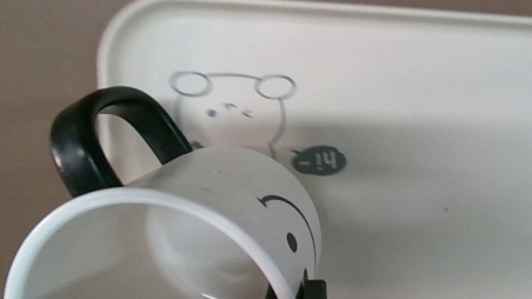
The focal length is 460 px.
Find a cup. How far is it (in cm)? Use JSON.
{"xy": [167, 257], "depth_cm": 20.2}
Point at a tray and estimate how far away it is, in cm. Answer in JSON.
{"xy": [481, 157], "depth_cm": 25.2}
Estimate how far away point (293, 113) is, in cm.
23.2
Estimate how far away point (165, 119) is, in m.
0.160
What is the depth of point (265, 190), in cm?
16.9
